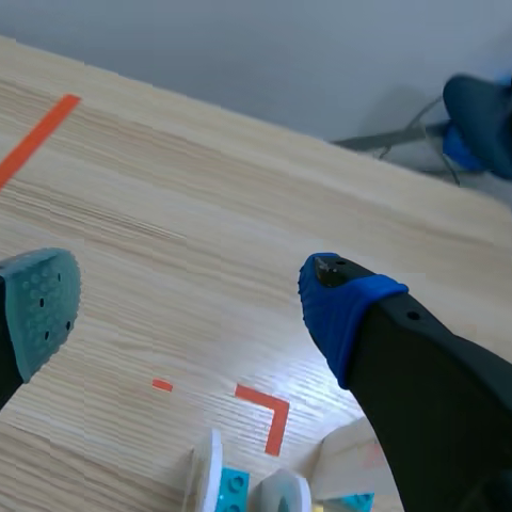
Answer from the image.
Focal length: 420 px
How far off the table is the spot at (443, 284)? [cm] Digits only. 0.0
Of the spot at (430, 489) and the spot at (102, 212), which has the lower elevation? spot at (102, 212)
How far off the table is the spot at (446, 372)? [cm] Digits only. 25.1
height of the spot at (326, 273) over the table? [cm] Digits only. 22.8
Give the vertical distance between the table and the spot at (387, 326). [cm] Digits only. 24.0
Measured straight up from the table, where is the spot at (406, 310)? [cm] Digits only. 24.2
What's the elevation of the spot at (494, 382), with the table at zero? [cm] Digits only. 25.8
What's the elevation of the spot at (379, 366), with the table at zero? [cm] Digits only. 23.1
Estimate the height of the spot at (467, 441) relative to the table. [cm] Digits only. 24.9
